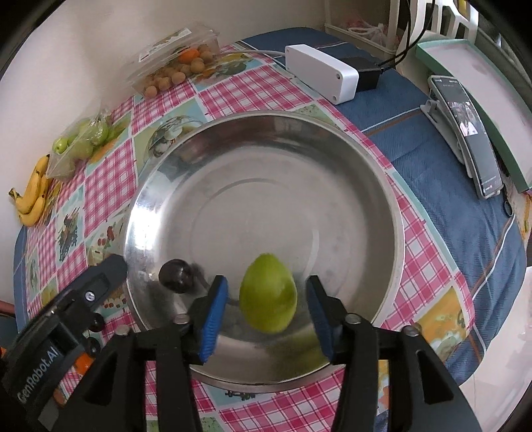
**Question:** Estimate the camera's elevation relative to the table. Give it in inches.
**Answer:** 6 inches

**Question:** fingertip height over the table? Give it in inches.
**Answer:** 1 inch

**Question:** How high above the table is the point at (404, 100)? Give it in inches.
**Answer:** 0 inches

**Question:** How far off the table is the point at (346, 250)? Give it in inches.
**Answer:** 0 inches

